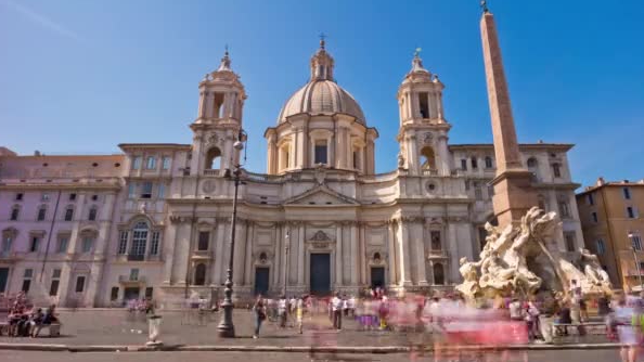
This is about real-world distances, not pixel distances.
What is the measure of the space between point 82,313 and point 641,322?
1161 inches

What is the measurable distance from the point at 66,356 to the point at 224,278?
23.4m

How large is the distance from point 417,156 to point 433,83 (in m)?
8.28

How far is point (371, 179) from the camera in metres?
38.0

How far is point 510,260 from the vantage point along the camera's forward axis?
14.5 m

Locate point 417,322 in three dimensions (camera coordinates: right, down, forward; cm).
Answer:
(337, 497, 1332)

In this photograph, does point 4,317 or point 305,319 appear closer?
point 4,317

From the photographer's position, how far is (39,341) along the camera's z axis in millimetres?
11227

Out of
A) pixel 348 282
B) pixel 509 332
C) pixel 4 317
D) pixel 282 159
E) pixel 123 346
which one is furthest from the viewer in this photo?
pixel 282 159

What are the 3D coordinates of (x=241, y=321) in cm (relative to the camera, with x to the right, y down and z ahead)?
(-421, 733, 1973)

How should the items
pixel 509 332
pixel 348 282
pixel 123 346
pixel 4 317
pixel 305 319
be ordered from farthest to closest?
1. pixel 348 282
2. pixel 305 319
3. pixel 4 317
4. pixel 123 346
5. pixel 509 332

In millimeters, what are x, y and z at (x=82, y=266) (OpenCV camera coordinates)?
(-21581, 7684, 34037)

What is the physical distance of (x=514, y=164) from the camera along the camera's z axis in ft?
52.8

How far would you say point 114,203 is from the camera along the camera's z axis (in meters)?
35.7

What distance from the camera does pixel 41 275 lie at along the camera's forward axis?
3367 centimetres

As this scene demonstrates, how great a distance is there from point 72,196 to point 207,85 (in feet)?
55.3

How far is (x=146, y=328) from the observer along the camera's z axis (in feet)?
51.9

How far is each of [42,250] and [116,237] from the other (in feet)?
21.8

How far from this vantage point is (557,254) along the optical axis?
48.8ft

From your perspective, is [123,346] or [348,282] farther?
[348,282]

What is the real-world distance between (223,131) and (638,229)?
39.7 m

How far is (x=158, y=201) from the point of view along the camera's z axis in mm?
35446

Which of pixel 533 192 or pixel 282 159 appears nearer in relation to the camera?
pixel 533 192
